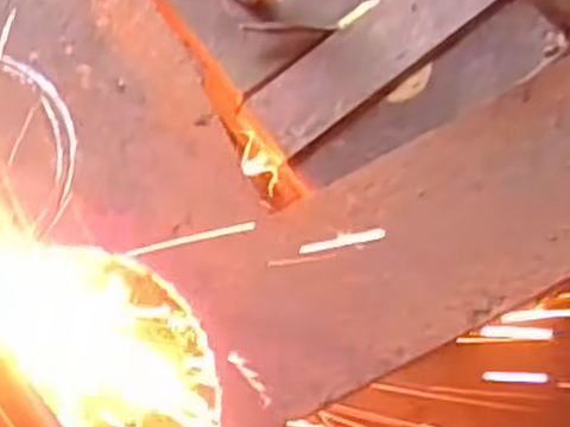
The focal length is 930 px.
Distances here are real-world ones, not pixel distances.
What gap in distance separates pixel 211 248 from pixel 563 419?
17.4cm

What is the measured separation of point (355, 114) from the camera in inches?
15.12

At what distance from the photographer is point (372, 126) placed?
38.4 centimetres

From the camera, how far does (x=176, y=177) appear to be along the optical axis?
0.362 metres

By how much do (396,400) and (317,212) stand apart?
0.360 ft

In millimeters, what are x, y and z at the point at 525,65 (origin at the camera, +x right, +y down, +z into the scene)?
(88, -55, 392)

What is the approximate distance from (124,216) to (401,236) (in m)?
0.104

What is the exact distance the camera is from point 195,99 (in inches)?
14.51

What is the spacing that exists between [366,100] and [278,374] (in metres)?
0.113

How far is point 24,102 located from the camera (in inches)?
14.27

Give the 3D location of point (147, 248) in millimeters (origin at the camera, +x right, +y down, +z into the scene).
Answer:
(-53, 13, 357)

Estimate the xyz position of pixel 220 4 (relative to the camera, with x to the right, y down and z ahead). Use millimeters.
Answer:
(-27, -83, 384)

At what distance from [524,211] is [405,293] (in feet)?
0.169

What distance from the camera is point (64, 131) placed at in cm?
36.2

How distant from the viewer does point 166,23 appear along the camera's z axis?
14.83 inches

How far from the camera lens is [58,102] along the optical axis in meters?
0.364

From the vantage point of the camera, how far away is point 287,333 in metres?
0.358

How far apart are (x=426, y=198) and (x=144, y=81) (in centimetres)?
11.6
